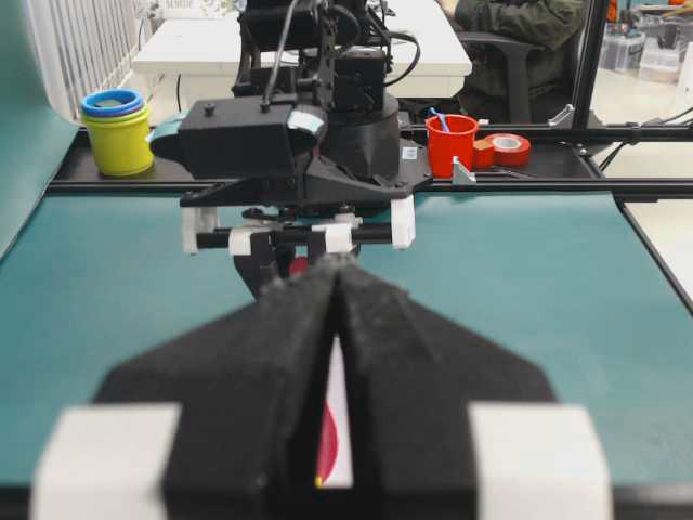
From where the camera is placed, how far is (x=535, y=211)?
77.9 cm

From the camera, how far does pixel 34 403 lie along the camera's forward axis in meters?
0.528

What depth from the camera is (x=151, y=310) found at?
0.629m

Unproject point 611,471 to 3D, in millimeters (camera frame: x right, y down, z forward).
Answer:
(189, 148, 468)

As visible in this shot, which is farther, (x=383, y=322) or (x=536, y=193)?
(x=536, y=193)

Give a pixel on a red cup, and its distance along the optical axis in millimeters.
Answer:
[449,144], 845 millimeters

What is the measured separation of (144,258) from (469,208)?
14.21 inches

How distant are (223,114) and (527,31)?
4.889 ft

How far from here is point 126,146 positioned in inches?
33.11

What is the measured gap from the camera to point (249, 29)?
0.478m

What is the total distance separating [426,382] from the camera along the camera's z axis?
63 mm

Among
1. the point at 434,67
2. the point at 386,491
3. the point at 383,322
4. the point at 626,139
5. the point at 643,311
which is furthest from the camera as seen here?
the point at 434,67

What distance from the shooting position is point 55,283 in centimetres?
66.5

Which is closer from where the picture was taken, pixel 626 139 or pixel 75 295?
pixel 75 295

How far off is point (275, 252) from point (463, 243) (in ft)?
1.036

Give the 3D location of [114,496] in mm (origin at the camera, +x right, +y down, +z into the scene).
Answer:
(-17, 19, 54)

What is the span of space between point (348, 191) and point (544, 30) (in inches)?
56.76

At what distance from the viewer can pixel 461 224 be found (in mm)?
751
